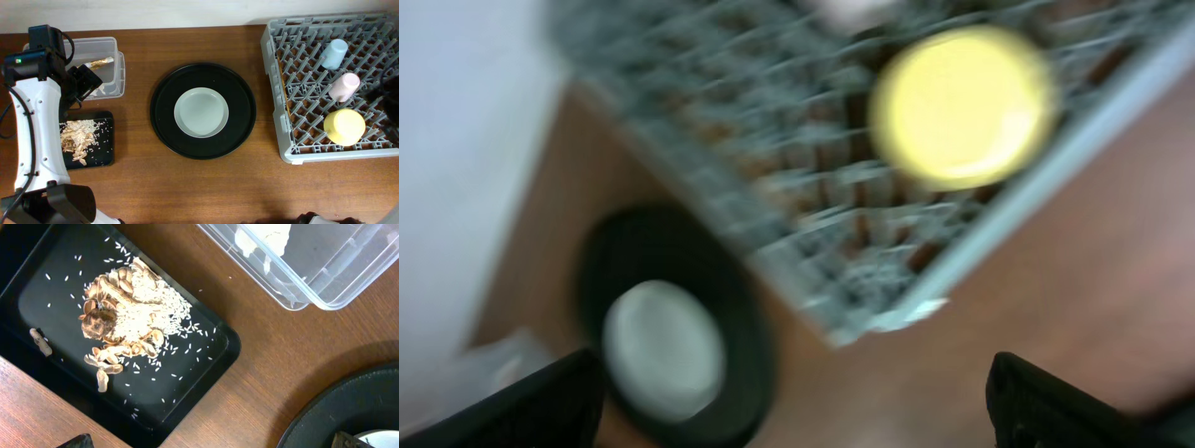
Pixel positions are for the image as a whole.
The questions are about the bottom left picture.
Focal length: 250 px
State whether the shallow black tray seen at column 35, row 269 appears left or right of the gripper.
left
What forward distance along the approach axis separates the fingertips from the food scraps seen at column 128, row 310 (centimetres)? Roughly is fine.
about 22 centimetres
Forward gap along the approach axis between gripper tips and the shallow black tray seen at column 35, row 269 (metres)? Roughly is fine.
about 0.23 metres
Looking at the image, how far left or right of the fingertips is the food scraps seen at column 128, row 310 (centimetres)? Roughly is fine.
left by 11 centimetres
